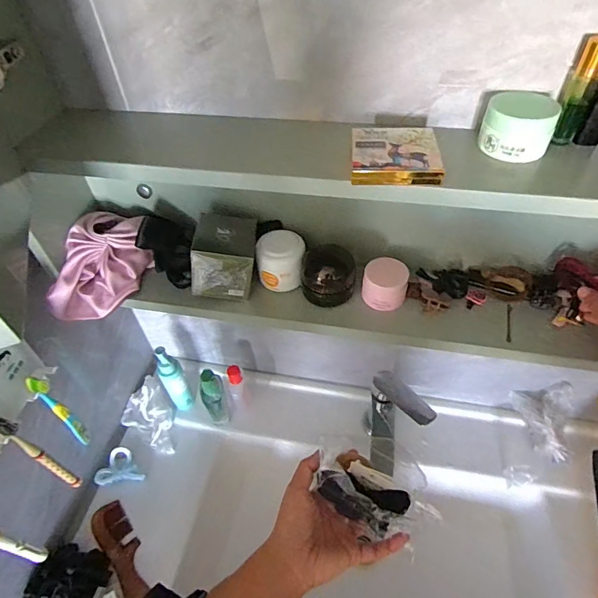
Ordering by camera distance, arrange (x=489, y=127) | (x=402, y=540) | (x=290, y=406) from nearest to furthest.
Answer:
1. (x=489, y=127)
2. (x=402, y=540)
3. (x=290, y=406)

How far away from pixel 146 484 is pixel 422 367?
0.498 metres

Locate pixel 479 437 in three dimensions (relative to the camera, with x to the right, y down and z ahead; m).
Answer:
(0.306, 0.234, 0.714)

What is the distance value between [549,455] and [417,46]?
0.605 m

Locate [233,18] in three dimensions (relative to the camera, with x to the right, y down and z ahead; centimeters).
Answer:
(-6.0, -25.5, 38.3)

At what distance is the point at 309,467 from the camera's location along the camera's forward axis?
1.411ft

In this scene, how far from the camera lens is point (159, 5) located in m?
0.384

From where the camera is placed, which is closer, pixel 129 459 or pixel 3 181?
pixel 3 181

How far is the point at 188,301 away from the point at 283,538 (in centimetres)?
29.5

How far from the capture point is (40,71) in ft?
1.470

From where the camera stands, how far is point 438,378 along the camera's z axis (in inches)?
28.34

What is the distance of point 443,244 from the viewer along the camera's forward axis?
0.506 metres

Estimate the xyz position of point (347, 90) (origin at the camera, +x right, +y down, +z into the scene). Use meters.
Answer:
(0.046, -0.201, 0.406)

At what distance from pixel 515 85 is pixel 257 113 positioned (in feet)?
0.801

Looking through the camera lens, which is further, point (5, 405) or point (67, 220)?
point (67, 220)

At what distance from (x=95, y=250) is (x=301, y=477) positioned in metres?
0.354

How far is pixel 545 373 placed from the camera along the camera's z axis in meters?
0.674

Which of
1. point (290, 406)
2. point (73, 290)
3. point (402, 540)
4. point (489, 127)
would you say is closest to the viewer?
point (489, 127)

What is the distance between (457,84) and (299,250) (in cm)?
22.4

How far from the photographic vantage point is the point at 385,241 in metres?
0.511

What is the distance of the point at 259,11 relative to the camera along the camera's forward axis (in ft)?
1.230

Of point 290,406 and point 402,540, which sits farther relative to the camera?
point 290,406

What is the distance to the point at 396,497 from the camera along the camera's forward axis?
1.364 ft
